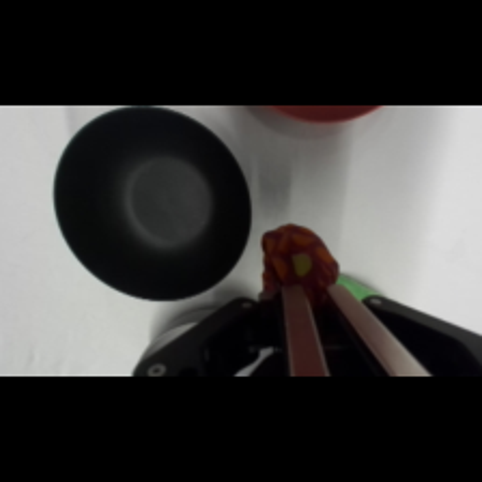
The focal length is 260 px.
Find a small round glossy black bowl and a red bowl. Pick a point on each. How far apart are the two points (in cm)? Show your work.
Small round glossy black bowl: pixel (147, 199), depth ~ 28.6 cm
Red bowl: pixel (306, 117), depth ~ 21.8 cm
Gap in the image plane ~ 16.8 cm
Depth gap = 28.6 - 21.8 = 6.8 cm
Distance = sqrt(gap in the image plane**2 + depth gap**2) = sqrt(16.8**2 + 6.8**2) = 18.1 cm
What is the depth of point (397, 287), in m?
0.313
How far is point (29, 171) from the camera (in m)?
0.282
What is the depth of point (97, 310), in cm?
32.8
